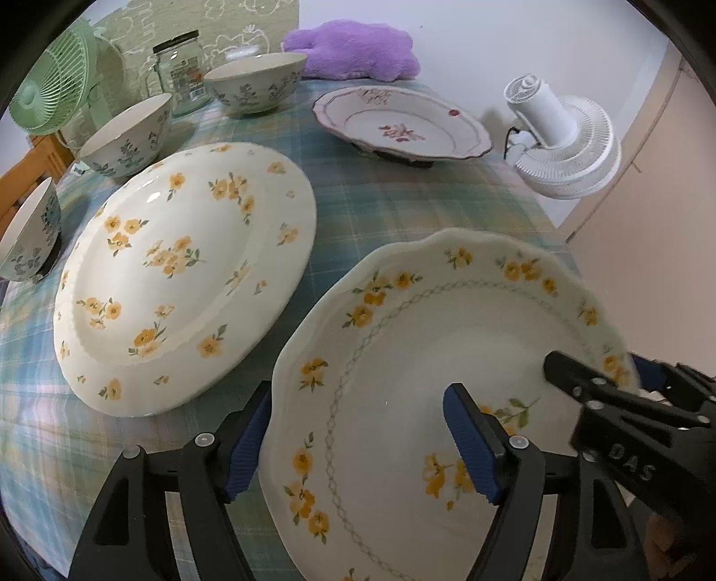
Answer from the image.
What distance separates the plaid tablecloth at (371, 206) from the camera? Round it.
The camera sees the plaid tablecloth at (371, 206) at a depth of 0.19 meters.

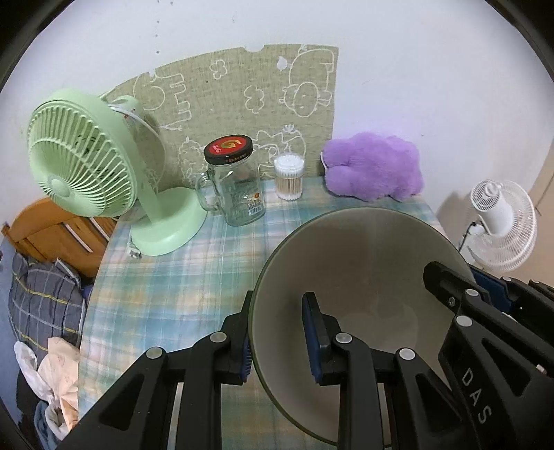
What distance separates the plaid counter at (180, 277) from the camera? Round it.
The camera sees the plaid counter at (180, 277) at a depth of 0.31 meters.

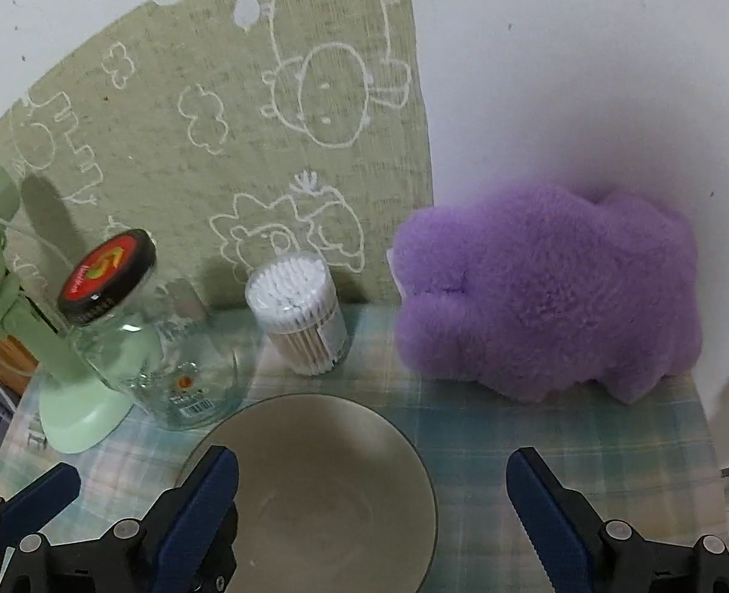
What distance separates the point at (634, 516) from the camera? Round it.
The camera sees the point at (634, 516) at a depth of 0.15 meters.

